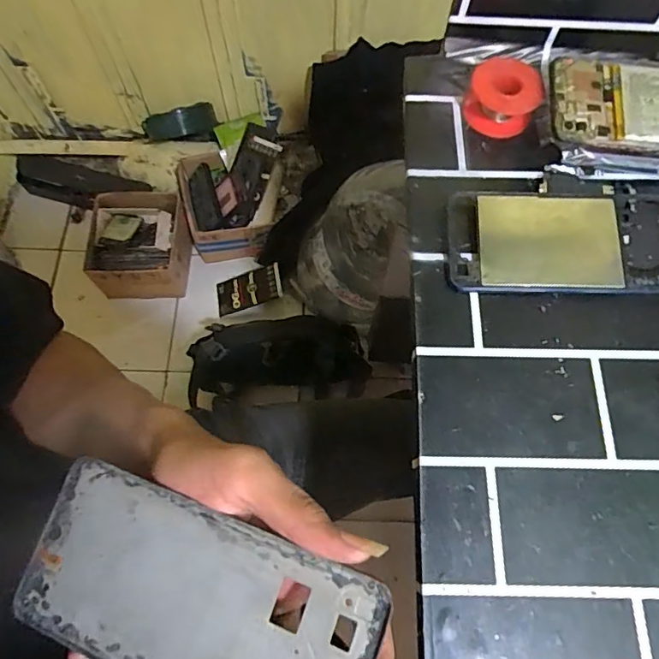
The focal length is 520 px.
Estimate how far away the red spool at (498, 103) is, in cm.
39.5
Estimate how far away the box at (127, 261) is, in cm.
115.6
